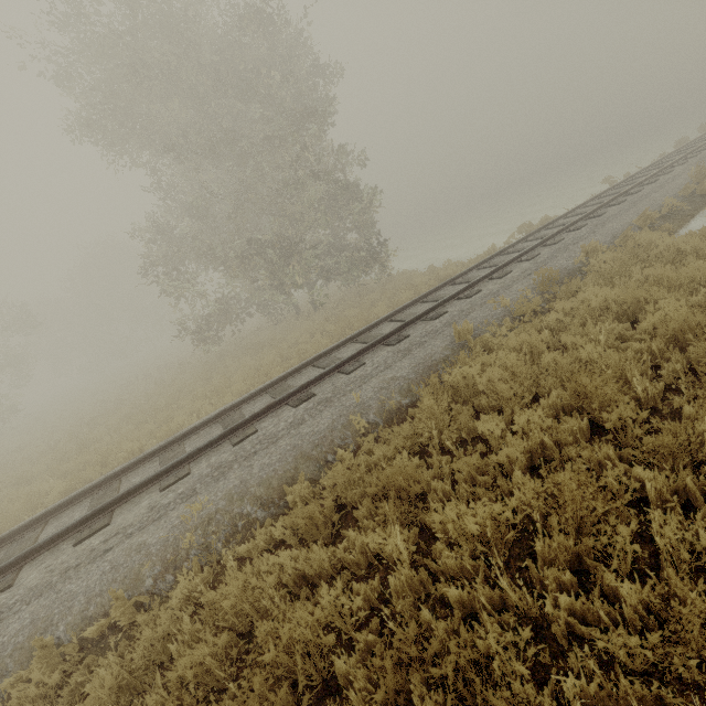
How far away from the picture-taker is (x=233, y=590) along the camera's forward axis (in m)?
3.78

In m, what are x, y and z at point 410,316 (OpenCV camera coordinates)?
(1.67, -1.07, 10.19)

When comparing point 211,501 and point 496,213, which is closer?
point 211,501

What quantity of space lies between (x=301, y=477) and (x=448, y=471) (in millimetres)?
2220

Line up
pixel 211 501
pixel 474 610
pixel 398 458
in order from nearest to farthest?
pixel 474 610 → pixel 398 458 → pixel 211 501

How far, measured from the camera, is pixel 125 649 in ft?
13.5

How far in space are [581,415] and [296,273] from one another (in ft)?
41.5

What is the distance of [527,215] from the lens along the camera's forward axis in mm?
29656

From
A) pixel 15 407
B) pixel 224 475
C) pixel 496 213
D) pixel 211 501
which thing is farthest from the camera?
pixel 496 213

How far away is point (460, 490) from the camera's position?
14.0 feet

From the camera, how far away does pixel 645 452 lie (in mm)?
3432

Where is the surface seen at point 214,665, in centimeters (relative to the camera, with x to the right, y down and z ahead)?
(-126, 284, 321)

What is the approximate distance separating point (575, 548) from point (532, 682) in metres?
1.04

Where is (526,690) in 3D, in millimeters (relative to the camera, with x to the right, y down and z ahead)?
(1179, 2286, 2395)

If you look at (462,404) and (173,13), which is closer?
(462,404)

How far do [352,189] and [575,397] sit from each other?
1528cm

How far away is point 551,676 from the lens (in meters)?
2.54

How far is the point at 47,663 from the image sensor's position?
4.02 meters

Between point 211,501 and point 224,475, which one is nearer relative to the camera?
point 211,501

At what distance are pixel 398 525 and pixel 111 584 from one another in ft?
13.2

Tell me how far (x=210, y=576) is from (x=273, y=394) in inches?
180

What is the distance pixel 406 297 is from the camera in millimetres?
13875

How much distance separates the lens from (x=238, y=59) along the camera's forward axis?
13922 mm
